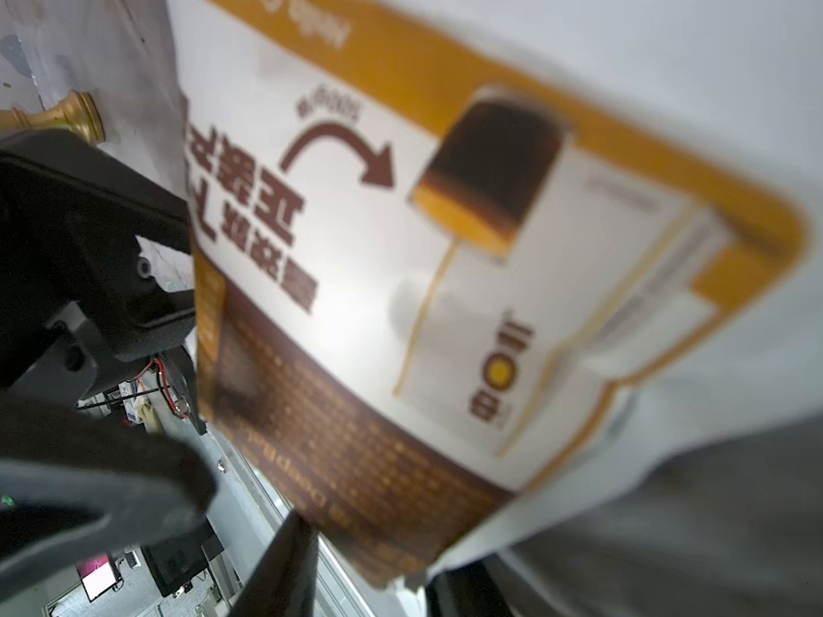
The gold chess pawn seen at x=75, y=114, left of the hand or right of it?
left
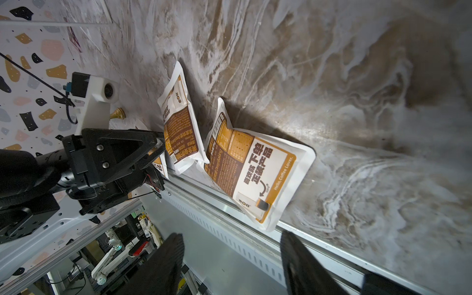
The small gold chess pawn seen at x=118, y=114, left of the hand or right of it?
left
